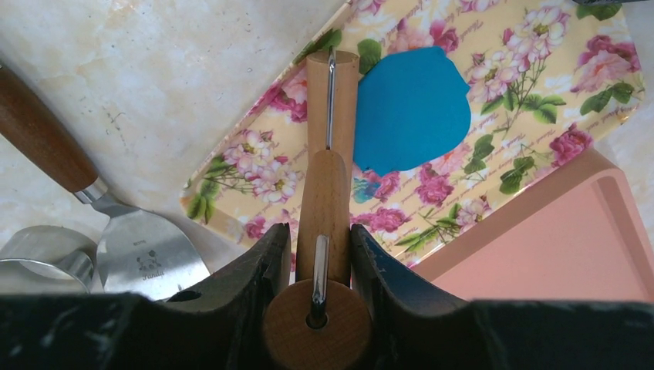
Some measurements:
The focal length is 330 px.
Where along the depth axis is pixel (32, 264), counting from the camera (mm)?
270 mm

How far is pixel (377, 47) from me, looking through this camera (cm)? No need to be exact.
21 cm

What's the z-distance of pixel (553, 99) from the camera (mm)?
247 mm

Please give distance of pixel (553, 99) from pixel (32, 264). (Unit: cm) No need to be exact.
43 cm

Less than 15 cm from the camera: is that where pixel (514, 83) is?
nope

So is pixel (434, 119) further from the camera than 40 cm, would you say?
nope

